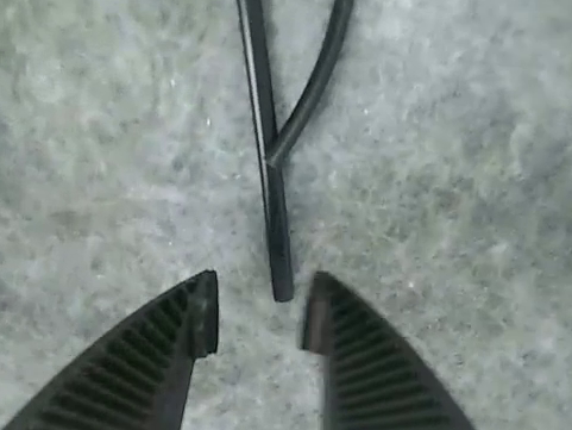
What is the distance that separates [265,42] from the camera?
130mm

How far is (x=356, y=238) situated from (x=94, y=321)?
0.238 feet

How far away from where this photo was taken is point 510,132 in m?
0.14

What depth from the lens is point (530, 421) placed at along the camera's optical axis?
162mm

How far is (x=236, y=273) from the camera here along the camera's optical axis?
14.2 centimetres

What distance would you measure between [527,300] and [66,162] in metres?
0.13

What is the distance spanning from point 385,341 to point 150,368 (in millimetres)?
45

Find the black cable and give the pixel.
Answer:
[274,217]

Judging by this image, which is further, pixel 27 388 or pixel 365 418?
pixel 27 388

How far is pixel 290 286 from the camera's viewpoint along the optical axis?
0.472 feet

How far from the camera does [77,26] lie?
0.416 ft

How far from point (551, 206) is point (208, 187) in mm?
88

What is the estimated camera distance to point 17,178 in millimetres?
131

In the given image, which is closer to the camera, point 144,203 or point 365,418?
point 365,418

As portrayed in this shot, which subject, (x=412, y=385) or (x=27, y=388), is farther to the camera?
(x=27, y=388)

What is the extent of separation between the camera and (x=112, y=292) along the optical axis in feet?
0.46

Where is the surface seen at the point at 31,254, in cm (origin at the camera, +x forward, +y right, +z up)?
(13.5, -6.5, -1.0)

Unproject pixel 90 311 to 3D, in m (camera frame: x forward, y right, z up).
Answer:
(0.141, -0.052, -0.026)
